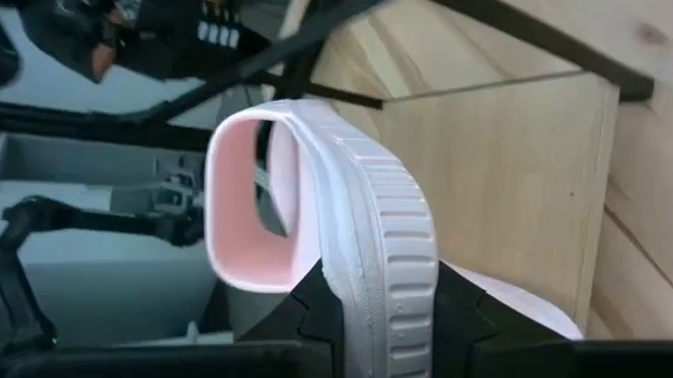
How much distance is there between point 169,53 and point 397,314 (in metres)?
1.82

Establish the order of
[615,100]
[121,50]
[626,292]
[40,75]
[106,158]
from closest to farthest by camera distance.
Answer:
1. [615,100]
2. [626,292]
3. [121,50]
4. [40,75]
5. [106,158]

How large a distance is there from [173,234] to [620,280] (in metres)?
0.76

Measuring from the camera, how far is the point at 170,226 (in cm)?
78.8

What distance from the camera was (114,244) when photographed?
3546 mm

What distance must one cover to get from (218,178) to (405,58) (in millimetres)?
298

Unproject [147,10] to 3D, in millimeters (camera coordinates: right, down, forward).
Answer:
(-762, -725, 1581)

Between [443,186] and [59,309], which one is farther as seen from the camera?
[59,309]

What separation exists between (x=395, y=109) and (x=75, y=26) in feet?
5.62

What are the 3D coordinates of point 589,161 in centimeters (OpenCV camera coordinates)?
(13.2, -1.4, 19.7)

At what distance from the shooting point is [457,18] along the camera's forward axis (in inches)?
13.59

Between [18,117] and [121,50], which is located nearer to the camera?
[18,117]

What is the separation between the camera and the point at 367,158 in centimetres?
9.9

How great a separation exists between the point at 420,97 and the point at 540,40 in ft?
0.52

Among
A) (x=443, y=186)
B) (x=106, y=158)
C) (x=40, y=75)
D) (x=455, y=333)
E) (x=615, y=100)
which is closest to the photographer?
(x=455, y=333)

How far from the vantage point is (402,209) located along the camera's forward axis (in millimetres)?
84

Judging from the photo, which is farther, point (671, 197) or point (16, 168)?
point (16, 168)

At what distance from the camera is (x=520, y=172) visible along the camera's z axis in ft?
0.76

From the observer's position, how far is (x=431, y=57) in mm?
372

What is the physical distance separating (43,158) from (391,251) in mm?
4495

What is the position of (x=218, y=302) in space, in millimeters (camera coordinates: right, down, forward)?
(-1170, 1137, 3870)

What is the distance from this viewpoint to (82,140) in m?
0.57

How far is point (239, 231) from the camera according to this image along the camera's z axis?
7.21 inches
